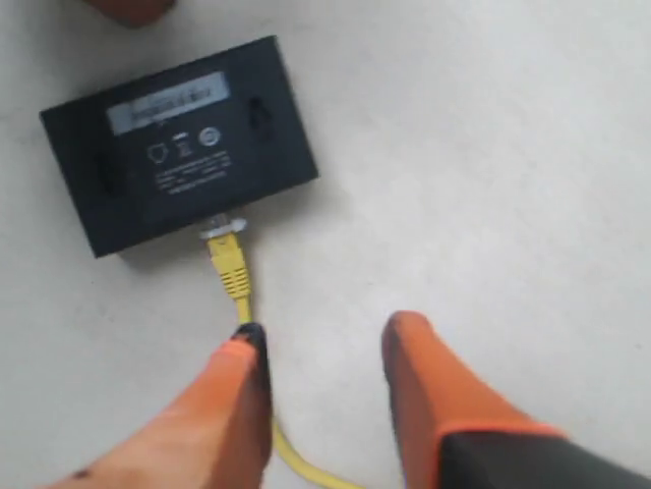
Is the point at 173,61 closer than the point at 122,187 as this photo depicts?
No

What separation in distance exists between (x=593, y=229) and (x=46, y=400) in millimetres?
237

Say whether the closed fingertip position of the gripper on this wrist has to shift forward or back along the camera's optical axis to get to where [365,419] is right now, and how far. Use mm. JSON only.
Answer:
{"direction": "back", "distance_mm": 32}

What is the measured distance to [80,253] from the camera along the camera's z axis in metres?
0.197

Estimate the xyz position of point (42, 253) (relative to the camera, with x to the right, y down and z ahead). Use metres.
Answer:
(-0.109, 0.012, 0.196)

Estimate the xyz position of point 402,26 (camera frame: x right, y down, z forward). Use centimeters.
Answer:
(3.2, -8.1, 20.7)

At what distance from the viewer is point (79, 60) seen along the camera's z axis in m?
0.195

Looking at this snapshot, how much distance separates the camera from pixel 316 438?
0.692 ft

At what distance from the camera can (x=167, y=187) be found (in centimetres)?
17.8

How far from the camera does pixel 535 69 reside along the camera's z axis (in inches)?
8.46

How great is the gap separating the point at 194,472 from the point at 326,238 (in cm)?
14.9

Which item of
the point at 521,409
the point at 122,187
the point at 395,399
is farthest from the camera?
the point at 521,409

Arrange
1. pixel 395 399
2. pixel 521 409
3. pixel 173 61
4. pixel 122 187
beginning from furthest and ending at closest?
pixel 521 409 → pixel 173 61 → pixel 122 187 → pixel 395 399

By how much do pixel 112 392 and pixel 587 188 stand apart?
0.708ft

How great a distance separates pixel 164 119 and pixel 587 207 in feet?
0.586

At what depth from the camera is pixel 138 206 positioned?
17.8 centimetres

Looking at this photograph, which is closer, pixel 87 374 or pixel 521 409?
pixel 87 374

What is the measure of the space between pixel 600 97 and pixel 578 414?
139mm

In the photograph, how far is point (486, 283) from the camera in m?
0.216

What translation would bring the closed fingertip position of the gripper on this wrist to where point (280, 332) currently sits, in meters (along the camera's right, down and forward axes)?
(-0.020, 0.011, 0.087)

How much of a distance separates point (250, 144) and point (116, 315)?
3.44 inches

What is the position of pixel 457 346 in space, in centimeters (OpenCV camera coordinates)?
(5.7, 5.3, 21.6)

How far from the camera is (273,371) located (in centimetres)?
9.2

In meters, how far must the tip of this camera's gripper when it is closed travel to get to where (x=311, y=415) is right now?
0.101

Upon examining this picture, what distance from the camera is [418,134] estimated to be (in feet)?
0.690

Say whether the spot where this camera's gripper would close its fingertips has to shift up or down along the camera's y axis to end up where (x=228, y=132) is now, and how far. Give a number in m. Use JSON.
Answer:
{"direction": "up", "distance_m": 0.066}

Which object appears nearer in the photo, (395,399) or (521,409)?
(395,399)
